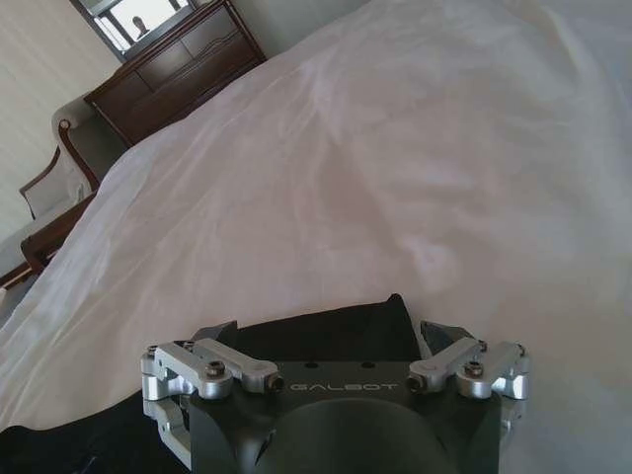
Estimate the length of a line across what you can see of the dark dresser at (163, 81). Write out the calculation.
Real size ≈ 112.3 cm
Endpoints: (107, 121), (244, 25)
Size in the image = √((244 − 107)² + (121 − 25)²) = 167 px
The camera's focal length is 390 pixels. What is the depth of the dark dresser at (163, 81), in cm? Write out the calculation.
Distance from the camera = focal length × real size / size in the image = 390 × 112.3 / 167 = 262.3 cm
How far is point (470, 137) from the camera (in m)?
0.32
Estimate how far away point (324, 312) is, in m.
0.27
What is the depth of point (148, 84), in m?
2.54
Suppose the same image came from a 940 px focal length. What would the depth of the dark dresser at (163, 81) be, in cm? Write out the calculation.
Distance from the camera = focal length × real size / size in the image = 940 × 112.3 / 167 = 632.1 cm
